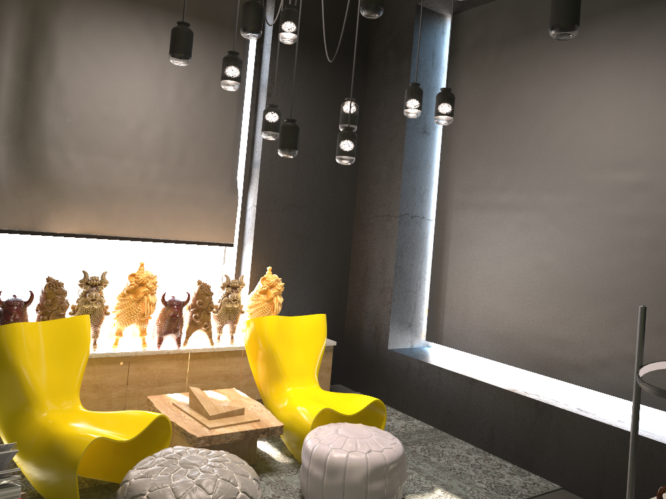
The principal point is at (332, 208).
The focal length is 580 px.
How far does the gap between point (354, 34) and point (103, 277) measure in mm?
3380

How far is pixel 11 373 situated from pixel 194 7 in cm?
337

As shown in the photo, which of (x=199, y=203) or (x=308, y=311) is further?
(x=308, y=311)

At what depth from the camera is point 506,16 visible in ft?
16.4

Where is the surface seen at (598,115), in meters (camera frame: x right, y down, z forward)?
(1.94, -0.67, 4.21)

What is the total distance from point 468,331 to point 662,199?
1950 millimetres

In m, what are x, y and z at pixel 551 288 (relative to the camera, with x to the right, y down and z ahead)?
(1.67, 0.61, 4.39)

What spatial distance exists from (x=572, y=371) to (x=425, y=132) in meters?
2.44

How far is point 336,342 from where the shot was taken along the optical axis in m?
5.74

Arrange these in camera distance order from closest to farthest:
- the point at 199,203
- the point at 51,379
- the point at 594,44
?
the point at 51,379, the point at 594,44, the point at 199,203

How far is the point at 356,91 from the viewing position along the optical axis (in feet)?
19.1

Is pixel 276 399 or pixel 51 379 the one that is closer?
pixel 51 379

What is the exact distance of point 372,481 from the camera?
119 inches

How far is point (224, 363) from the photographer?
15.2 ft

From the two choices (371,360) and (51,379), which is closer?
(51,379)

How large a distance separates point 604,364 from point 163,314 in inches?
126

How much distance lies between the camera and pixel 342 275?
576cm

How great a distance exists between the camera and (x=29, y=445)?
3.00 metres

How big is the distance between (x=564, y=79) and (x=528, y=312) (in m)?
1.85

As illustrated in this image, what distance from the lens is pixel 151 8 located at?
4.87m

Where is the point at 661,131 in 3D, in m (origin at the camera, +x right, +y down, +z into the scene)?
(2.19, -0.51, 3.83)

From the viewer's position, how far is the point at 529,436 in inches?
155

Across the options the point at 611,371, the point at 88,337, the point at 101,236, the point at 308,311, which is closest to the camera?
the point at 88,337
